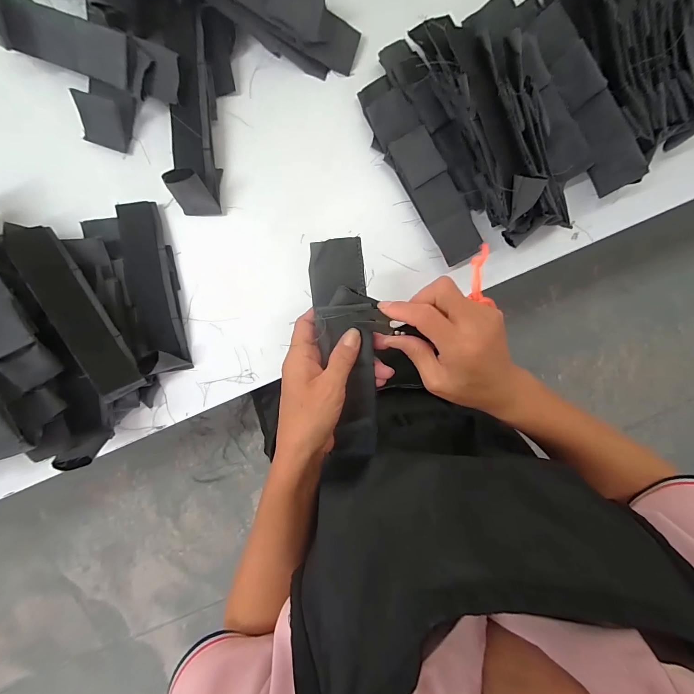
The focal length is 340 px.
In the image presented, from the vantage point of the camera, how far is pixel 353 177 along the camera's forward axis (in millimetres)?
397

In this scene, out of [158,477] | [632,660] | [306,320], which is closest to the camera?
[632,660]

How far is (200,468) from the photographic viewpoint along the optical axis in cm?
130.5

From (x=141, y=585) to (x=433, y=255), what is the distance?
1840 millimetres

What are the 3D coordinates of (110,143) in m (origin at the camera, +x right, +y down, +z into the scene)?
(-0.262, -0.226, 0.381)

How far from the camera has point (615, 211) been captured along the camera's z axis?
0.423m

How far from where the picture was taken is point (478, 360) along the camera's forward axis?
235 millimetres

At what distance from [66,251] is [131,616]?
6.159ft

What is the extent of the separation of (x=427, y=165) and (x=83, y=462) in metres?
0.484

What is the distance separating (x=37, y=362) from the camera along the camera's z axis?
0.348 meters

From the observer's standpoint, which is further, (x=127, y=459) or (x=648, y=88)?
(x=127, y=459)

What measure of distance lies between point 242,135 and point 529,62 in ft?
1.034

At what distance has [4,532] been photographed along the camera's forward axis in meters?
1.339

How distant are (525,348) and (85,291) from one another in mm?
1279

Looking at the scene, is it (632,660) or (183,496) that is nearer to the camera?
(632,660)

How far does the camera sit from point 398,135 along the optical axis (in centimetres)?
37.6

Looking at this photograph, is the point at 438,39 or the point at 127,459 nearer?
the point at 438,39

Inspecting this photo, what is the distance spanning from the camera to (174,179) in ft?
1.167

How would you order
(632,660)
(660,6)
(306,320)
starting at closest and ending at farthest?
1. (632,660)
2. (306,320)
3. (660,6)

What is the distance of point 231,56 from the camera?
14.89 inches

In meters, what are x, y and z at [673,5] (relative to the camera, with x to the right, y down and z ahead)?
(0.316, -0.330, 0.328)

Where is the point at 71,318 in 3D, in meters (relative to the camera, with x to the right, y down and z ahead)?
(-0.289, -0.030, 0.361)

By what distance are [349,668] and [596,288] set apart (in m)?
1.399
